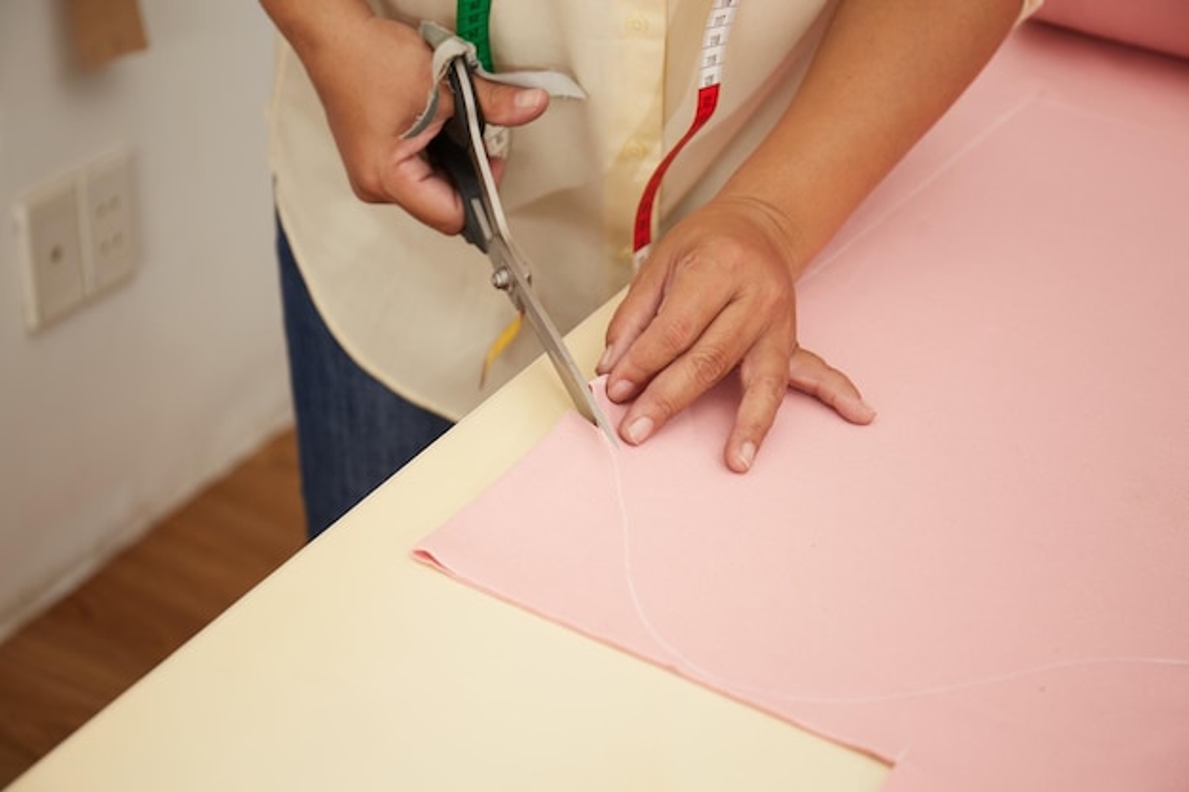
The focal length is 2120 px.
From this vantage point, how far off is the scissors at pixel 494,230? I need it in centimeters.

~108.3 cm.

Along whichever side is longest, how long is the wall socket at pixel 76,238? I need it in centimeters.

~16.9 cm.

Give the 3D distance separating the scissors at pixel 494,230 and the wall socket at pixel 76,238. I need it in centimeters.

~84.1 cm.

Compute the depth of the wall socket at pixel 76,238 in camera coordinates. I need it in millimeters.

~1824 mm.

